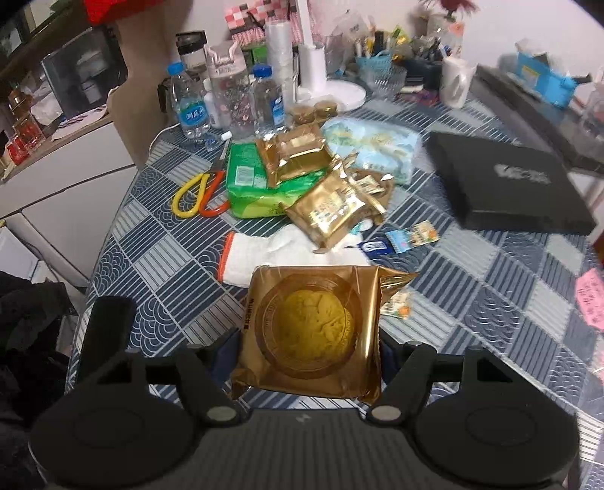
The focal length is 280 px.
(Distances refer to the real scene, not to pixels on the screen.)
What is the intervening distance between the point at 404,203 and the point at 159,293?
1.177 feet

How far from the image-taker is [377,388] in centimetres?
11.4

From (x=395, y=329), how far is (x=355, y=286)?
0.584 ft

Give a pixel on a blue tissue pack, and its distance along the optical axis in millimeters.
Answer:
[374,147], 380 millimeters

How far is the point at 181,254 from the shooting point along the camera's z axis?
0.362 meters

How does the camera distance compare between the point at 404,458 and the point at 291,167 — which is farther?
the point at 291,167

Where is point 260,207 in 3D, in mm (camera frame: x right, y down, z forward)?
(-54, -72, 350)

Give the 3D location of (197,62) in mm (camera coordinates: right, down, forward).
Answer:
(-266, -510, 541)

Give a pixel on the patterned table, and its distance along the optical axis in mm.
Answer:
(491, 294), 293 mm

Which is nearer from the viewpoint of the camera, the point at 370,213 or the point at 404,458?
the point at 404,458

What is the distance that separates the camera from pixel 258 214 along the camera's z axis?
14.33 inches

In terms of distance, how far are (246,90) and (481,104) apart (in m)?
0.639

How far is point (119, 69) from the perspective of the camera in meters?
0.470

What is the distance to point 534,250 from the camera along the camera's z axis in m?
0.320

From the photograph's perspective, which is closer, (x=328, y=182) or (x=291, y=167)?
(x=328, y=182)

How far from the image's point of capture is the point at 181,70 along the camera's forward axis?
1.348 feet

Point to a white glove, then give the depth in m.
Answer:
(272, 253), 0.332 m

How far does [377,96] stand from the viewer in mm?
574

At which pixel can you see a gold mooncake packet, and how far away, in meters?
(313, 332), 0.128 meters

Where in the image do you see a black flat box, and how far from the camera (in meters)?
[510, 185], 0.343 meters

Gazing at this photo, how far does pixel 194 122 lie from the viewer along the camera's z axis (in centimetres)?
49.9

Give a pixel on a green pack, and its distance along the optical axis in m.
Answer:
(253, 185), 0.340 m

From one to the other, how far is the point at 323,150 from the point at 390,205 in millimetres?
125
